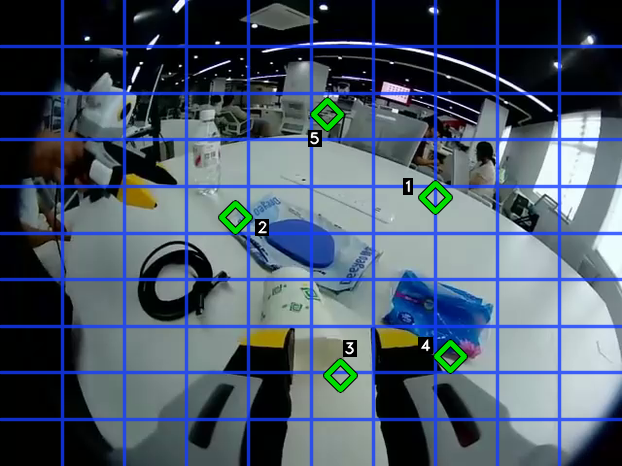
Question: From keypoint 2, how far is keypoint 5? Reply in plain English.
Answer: 379.6 cm or so.

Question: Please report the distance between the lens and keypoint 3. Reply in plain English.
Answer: It's 16.9 cm away.

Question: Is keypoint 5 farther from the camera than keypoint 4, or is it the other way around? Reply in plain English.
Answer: Keypoint 5, I'd say.

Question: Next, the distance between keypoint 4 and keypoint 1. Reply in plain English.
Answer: My estimate is 57.9 cm.

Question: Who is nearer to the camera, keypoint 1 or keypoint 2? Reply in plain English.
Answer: Keypoint 2 is the nearer one.

